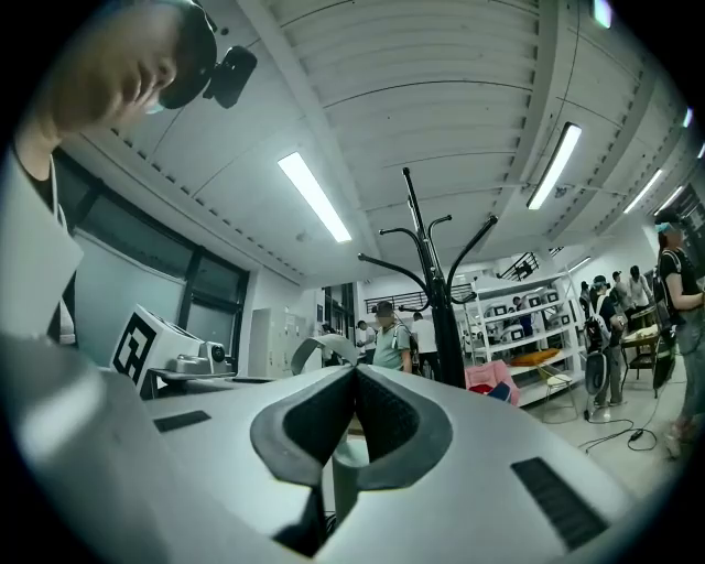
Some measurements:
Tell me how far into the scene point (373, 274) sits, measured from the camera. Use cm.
about 338.7 cm
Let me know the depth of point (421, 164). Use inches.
about 56.1 in
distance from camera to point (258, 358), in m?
about 2.053 m
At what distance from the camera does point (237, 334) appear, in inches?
about 91.2 in
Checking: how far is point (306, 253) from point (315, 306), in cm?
about 166.8 cm
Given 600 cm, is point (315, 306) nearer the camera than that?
yes
